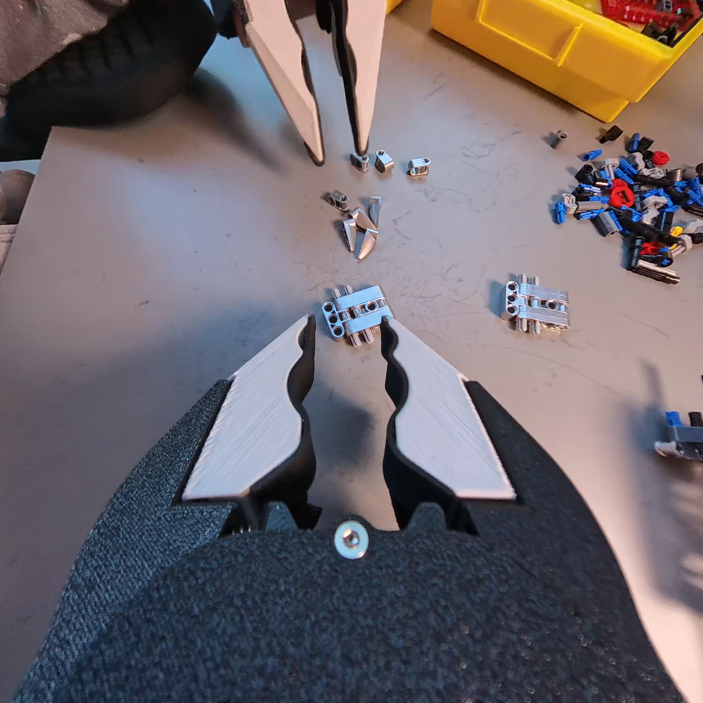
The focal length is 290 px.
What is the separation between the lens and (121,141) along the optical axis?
22.3 cm

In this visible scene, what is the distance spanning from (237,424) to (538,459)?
0.08m

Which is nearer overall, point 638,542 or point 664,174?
point 638,542

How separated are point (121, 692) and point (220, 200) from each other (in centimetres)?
23.5

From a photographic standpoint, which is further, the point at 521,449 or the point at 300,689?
the point at 521,449

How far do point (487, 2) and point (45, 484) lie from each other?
0.43m

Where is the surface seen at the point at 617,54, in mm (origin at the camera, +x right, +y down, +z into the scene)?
(179, -200, 199)

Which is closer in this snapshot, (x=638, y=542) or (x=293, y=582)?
(x=293, y=582)

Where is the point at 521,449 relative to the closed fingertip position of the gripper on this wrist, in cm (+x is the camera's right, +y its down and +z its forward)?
(4.2, 3.9, -8.0)

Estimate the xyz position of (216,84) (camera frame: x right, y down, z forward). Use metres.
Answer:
(-0.113, -0.223, 0.247)

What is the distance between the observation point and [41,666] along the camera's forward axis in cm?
4.1

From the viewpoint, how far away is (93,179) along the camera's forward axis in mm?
210

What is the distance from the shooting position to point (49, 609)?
130 mm

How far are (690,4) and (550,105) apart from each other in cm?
20.3

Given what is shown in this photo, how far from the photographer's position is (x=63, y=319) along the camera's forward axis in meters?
0.17

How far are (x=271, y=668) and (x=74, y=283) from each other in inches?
9.12

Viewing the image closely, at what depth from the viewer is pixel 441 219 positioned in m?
0.21

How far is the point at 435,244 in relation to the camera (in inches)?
7.83

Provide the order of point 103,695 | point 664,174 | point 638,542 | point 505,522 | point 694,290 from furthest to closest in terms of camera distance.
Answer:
point 664,174 → point 694,290 → point 638,542 → point 505,522 → point 103,695

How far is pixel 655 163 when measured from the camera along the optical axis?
22.5 cm

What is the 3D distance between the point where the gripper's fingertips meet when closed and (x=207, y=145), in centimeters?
19.3

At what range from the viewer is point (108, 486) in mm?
146

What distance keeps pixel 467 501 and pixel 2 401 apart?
232 millimetres

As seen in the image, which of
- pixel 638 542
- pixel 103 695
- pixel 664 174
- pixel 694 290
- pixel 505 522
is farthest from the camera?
pixel 664 174

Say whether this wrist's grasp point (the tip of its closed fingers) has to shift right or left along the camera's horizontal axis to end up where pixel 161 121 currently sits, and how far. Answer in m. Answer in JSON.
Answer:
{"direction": "left", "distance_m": 0.149}

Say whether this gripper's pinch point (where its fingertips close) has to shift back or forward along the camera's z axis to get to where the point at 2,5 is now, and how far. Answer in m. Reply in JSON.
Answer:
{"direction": "forward", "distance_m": 0.032}

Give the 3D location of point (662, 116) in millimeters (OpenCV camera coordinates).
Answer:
(258, -195, 245)
